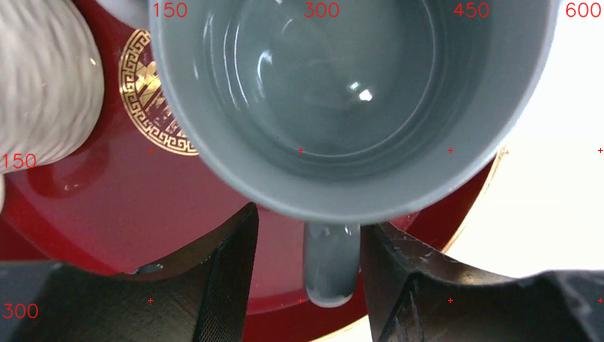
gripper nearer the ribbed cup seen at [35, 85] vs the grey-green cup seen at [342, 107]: The grey-green cup.
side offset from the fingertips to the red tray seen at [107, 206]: 4.6 in left.
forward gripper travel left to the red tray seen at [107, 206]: 0.7 in.
